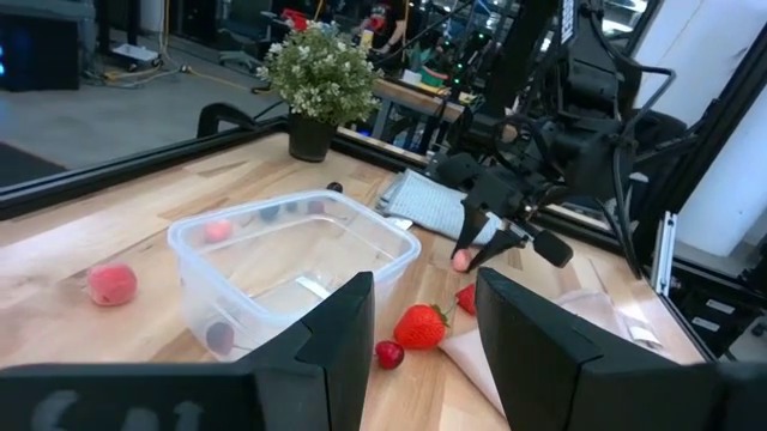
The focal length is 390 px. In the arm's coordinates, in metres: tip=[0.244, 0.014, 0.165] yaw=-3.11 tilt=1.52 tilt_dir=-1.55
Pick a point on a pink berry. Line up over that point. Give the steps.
Pink berry: pixel (113, 281)
Going straight down, the gripper lands: below the picture
Error right in the picture ≈ -0.170 m
Error up in the picture ≈ 0.145 m
Picture right, in the arm's axes = (cos(yaw), sin(yaw)) = (cos(-3.11), sin(-3.11)) = (-1.000, -0.032)
Picture up, in the arm's axes = (-sin(yaw), cos(yaw)) = (0.032, -1.000)
Move = error right × picture right + error up × picture up = -0.170 × (-1.000, -0.032) + 0.145 × (0.032, -1.000) = (0.175, -0.140) m
New position = tip + move = (0.244, 0.014) + (0.175, -0.140) = (0.419, -0.126) m
Length of the move = √(0.175² + (-0.140)²) = 0.224 m
Lined up already (within 0.02 m)? 0.224 ≥ 0.02, so no
